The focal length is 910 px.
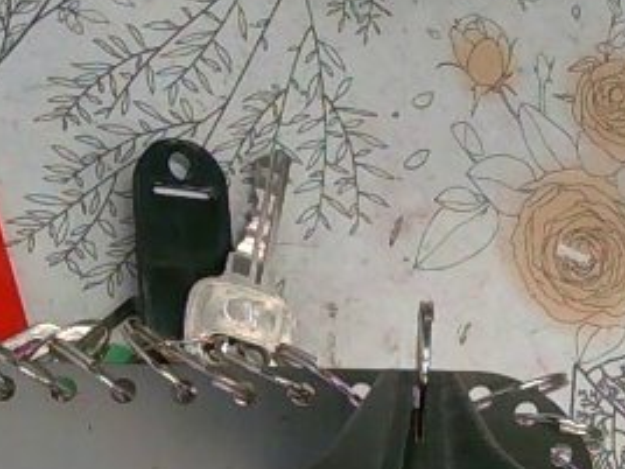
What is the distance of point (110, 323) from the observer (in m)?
0.191

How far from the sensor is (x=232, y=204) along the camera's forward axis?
8.02 inches

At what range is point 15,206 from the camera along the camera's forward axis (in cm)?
19.5

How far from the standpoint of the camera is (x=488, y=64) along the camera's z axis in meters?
0.226

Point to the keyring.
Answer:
[423,339]

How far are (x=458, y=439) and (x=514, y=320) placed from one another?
10.5 centimetres

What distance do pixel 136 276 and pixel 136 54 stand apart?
0.050 m

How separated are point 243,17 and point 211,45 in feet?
0.035

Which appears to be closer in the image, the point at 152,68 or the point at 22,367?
the point at 22,367

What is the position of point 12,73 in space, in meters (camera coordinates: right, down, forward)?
(-0.062, -0.034, 0.202)

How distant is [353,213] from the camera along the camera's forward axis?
0.684ft

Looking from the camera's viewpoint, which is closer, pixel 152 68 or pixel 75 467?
pixel 75 467

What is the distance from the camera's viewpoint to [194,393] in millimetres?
162

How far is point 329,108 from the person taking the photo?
214mm

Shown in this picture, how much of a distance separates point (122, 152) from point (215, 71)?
0.028 m

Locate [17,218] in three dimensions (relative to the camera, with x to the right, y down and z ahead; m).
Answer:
(-0.059, -0.003, 0.194)

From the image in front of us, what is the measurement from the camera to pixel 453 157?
0.217 meters

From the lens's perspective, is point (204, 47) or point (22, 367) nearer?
point (22, 367)
